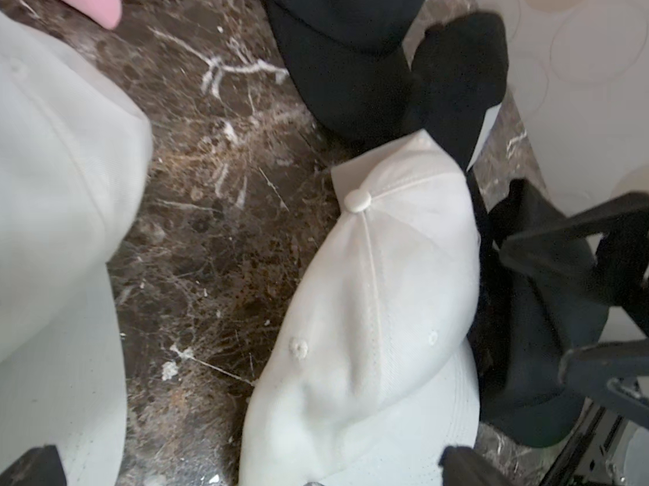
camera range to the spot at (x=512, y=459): 39.5 centimetres
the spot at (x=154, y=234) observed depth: 20.3 centimetres
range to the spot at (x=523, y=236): 27.5 centimetres
